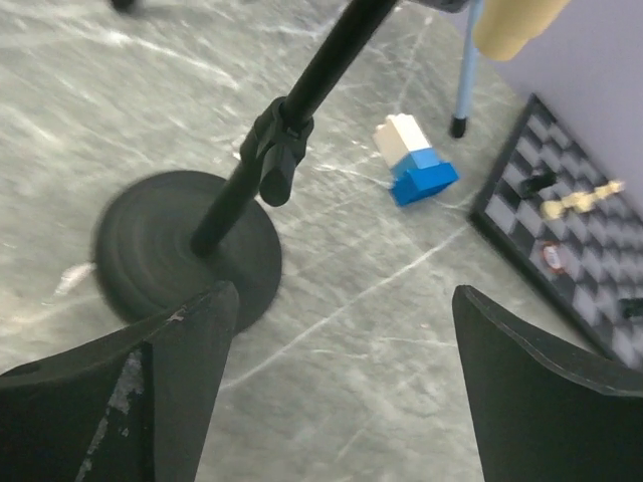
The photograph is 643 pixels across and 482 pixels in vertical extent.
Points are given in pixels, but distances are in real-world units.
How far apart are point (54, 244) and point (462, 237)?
0.34 meters

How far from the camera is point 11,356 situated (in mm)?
224

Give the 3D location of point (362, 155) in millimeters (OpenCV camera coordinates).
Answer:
(39, -81, 408)

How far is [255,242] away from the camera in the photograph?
0.981 ft

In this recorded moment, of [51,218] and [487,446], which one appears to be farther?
[51,218]

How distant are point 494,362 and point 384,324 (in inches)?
9.52

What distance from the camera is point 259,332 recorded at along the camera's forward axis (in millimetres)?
289

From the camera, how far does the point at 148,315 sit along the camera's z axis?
0.25 meters

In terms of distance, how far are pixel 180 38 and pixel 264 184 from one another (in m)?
0.26

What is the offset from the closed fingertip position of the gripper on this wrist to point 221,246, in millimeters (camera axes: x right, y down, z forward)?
(-70, -14, 134)

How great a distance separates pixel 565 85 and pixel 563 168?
13.2 cm

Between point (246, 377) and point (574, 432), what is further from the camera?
point (246, 377)

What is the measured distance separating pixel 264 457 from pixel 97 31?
1.022ft

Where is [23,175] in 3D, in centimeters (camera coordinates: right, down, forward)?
(-16.9, -3.7, 26.1)

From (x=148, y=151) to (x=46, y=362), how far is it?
0.796 feet

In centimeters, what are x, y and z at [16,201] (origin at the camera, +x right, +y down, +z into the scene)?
(-16.8, -2.2, 25.4)

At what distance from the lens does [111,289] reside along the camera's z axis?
249 millimetres

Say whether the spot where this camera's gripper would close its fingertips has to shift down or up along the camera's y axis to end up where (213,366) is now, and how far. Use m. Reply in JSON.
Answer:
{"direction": "down", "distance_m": 0.019}

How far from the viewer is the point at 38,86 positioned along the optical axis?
0.29m

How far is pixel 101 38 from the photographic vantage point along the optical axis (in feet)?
1.06

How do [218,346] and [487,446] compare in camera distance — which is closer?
[487,446]

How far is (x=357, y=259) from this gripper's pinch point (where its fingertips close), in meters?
0.21

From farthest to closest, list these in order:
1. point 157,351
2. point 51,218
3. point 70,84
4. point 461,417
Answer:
point 461,417 > point 70,84 > point 51,218 > point 157,351

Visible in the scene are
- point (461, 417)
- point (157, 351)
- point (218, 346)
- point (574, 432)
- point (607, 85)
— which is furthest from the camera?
point (607, 85)

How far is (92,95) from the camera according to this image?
30.1 cm

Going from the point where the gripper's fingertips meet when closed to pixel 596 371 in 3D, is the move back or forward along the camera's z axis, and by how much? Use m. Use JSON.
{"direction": "back", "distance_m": 0.078}

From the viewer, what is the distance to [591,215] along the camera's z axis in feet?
1.81
